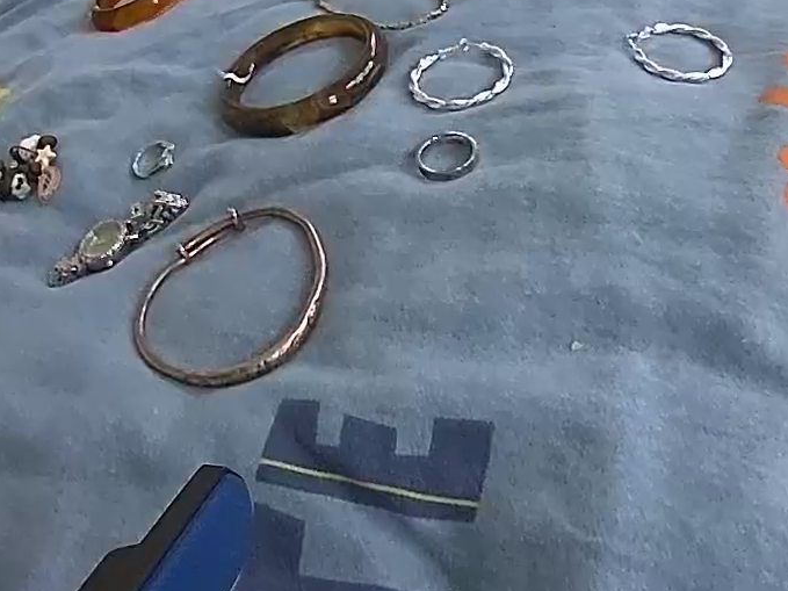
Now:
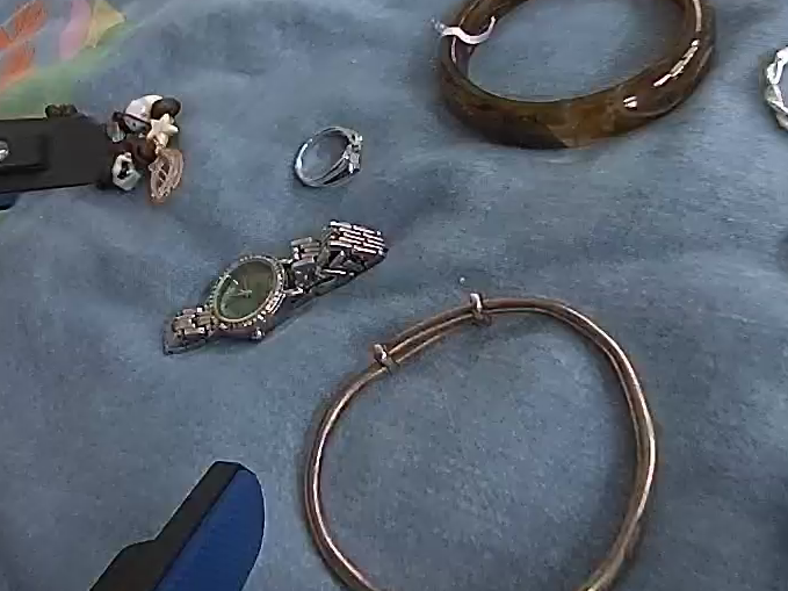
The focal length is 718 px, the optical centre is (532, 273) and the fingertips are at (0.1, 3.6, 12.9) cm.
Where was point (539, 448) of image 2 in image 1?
[265, 279]
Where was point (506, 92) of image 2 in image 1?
[258, 105]
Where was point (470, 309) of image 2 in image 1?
[230, 218]
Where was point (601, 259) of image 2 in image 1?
[302, 182]
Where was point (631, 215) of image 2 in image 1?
[319, 156]
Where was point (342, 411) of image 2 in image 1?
[158, 286]
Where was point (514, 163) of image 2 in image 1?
[261, 143]
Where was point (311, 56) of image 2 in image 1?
[142, 101]
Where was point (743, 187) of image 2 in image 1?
[383, 131]
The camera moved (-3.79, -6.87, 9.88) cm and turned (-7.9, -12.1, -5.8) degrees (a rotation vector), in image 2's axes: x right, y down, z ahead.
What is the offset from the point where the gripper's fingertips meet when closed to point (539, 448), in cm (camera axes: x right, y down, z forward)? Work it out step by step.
Same point in image 1: (265, 279)
Lens distortion: small
Corrected for the turn = (265, 279) rotated by (7.9, 12.1, 5.8) degrees = (431, 163)
Disparity in y = 163 - 448 = -285 px
Pixels from centre = 163 - 273 = -110 px
Depth = (focal length · move down - pixels from centre · move ahead) / disparity = (718 · (-6.87) - (-110) · 9.88) / (-285) = (-4932.66 - (-1086.8)) / (-285) = -3845.86 / (-285) = 13.5 cm
Right of the camera = (x - centre x) · depth / focal length = (539 - 532) · 13.5 / 718 = 0.1 cm
Down from the camera = (y - centre y) · depth / focal length = (448 - 273) · 13.5 / 718 = 3.3 cm
Offset = (right, down, depth) - fingertips = (0.1, 3.3, 13.5) - (0.1, 3.6, 12.9) = (0.0, -0.3, 0.6) cm
Would closing now pinch that exact spot? maybe
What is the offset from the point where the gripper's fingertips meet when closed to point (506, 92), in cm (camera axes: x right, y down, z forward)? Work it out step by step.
Same point in image 1: (258, 105)
Lens distortion: too large to triangulate
Depth ≈ 18.2 cm
Right of the camera = (x - centre x) · depth / focal length = (506 - 532) · 18.2 / 718 = -0.7 cm
Down from the camera = (y - centre y) · depth / focal length = (92 - 273) · 18.2 / 718 = -4.6 cm
Offset = (right, down, depth) - fingertips = (-0.7, -4.6, 18.2) - (0.1, 3.6, 12.9) = (-0.8, -8.2, 5.3) cm
Would closing now pinch that exact spot? no
